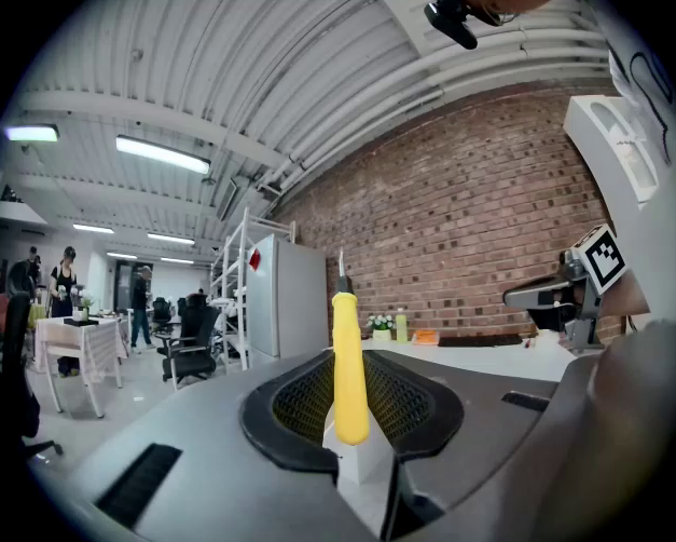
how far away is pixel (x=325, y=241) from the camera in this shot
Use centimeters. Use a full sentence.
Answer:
In this image, the depth of pixel (x=325, y=241) is roughly 163.3cm.
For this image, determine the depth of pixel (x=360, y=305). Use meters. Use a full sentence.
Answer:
Pixel (x=360, y=305) lies at roughly 1.281m from the camera.
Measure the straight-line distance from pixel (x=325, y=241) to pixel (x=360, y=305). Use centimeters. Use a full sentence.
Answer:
The real-world distance between pixel (x=325, y=241) and pixel (x=360, y=305) is approximately 74.2cm.
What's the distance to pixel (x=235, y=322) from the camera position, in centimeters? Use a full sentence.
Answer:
Pixel (x=235, y=322) is at a depth of 206.9cm.
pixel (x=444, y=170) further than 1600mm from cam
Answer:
No.
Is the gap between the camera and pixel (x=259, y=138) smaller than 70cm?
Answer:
No.
